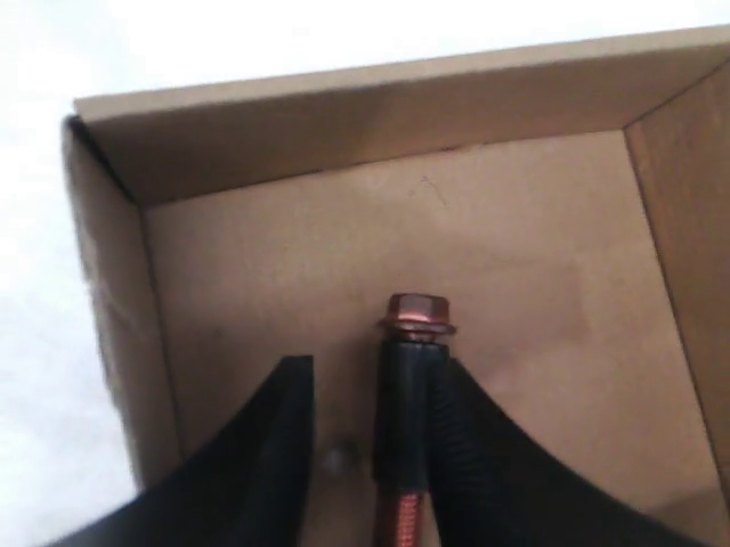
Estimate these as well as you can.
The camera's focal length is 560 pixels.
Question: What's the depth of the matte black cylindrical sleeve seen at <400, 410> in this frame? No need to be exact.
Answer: 121 mm.

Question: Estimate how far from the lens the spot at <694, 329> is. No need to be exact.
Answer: 172 mm.

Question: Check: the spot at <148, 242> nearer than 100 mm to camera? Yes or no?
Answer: No.

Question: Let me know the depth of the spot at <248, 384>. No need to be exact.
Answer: 144 mm.

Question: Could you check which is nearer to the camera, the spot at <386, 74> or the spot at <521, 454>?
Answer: The spot at <521, 454>.

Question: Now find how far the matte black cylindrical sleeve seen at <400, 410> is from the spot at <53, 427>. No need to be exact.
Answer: 83 mm.

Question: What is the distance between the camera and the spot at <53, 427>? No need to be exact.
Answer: 134 mm.

